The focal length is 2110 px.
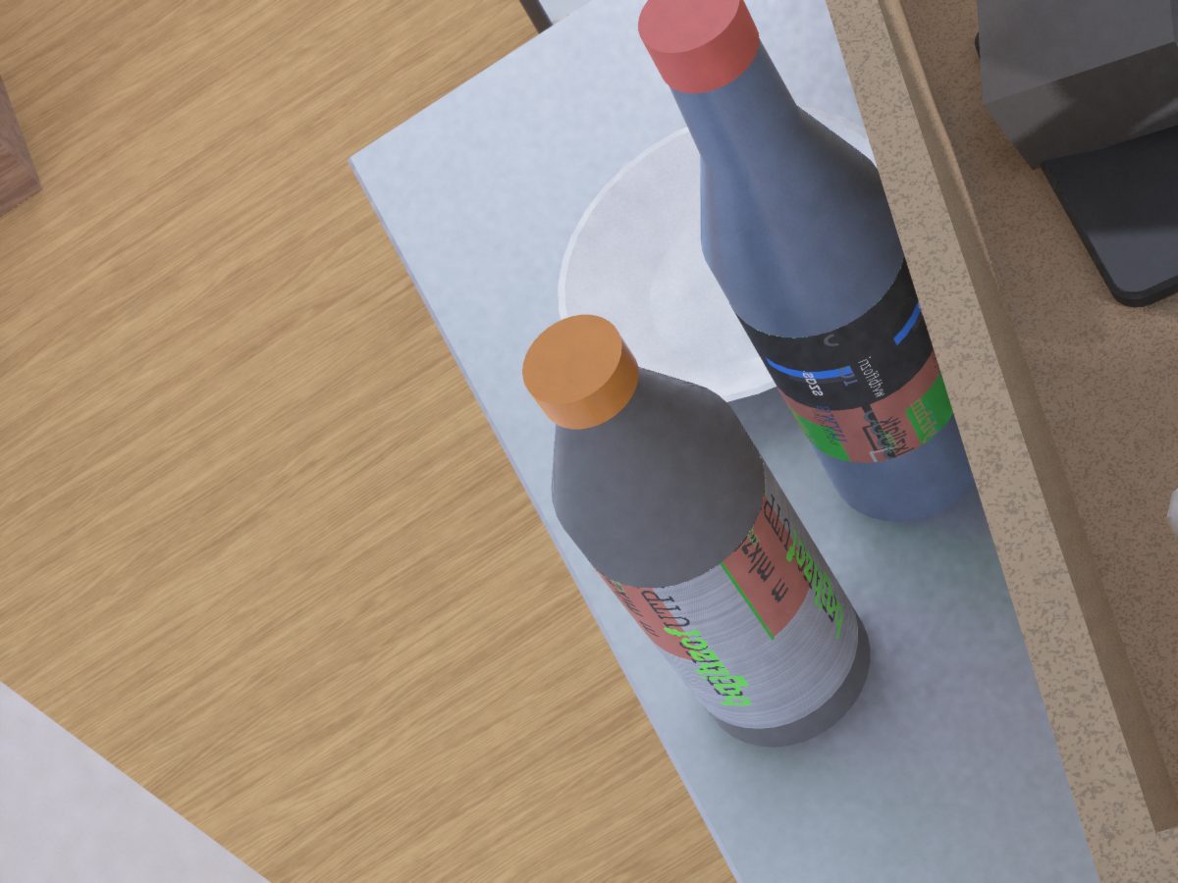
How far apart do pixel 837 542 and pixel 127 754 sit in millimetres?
1453

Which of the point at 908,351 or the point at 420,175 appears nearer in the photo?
the point at 908,351

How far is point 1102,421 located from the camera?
73.2 centimetres

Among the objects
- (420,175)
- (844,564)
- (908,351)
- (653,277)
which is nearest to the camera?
(908,351)

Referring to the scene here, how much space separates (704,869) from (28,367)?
109.8 cm

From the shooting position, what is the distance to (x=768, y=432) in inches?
31.04

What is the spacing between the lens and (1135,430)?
2.378 feet

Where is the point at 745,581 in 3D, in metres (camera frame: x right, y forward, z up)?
(0.047, 0.637, -0.042)

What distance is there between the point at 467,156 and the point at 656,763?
99.6 centimetres

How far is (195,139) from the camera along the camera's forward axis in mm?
2547

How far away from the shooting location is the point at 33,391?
2414 millimetres

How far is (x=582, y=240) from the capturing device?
2.782 ft

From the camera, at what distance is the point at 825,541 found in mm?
753

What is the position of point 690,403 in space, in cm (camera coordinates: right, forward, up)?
(2.9, 61.2, 1.1)

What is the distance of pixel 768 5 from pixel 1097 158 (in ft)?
0.620

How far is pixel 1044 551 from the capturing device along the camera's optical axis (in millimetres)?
464

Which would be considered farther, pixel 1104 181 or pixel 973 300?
pixel 1104 181

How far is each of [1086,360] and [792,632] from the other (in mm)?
164

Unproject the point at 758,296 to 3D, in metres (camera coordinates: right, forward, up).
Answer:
(0.052, 0.645, 0.044)

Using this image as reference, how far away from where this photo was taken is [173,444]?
2280mm

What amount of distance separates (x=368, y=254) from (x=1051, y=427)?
1.646 metres

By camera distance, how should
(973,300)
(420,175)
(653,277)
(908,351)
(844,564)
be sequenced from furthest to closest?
(420,175) → (653,277) → (844,564) → (908,351) → (973,300)
